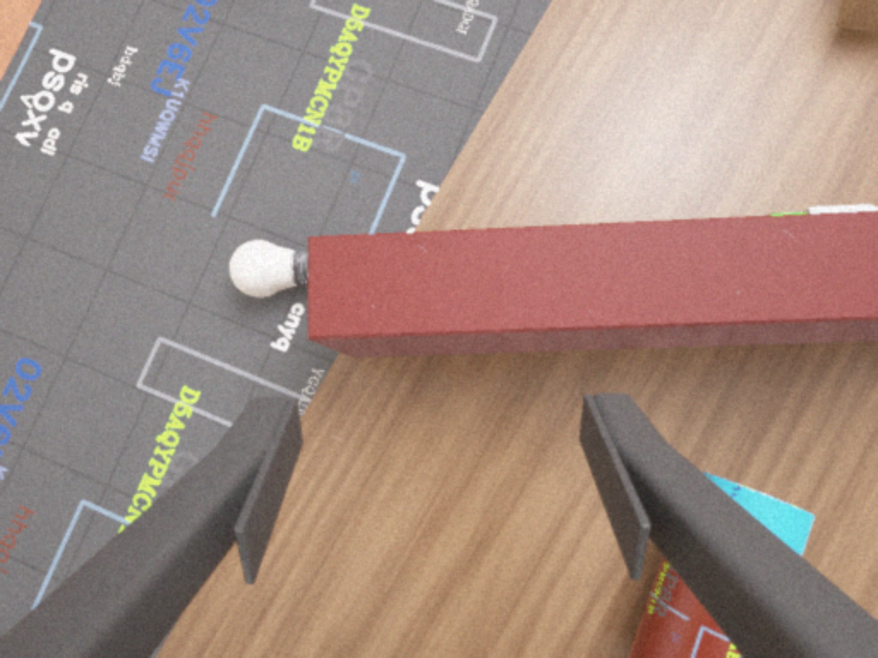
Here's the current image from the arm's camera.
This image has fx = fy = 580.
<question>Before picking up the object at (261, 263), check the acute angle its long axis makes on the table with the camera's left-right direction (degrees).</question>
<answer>0</answer>
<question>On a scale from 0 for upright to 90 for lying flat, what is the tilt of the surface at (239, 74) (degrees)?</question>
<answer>90</answer>
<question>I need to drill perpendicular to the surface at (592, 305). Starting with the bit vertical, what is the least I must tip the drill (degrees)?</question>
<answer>0</answer>
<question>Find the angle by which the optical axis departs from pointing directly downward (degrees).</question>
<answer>9</answer>
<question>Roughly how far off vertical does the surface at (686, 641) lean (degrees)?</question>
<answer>54</answer>
